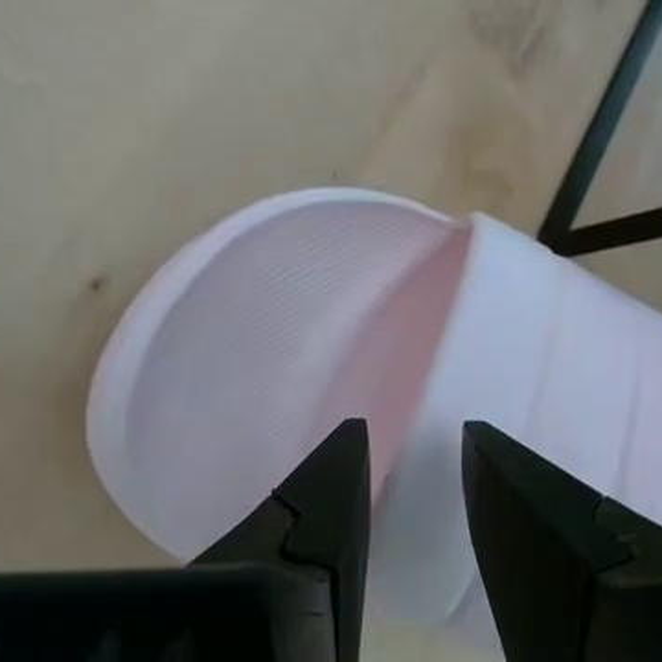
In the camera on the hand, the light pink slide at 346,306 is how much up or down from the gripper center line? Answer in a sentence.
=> In the gripper's frame, the light pink slide at 346,306 sits relative to its pointing line, up or down, at 15mm up.
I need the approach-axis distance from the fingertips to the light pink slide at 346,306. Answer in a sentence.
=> The forward distance from the fingertips along the tool axis to the light pink slide at 346,306 is 34mm.
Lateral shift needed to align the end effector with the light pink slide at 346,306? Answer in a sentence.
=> Laterally, the light pink slide at 346,306 lies away from the gripper tips by 14mm left.
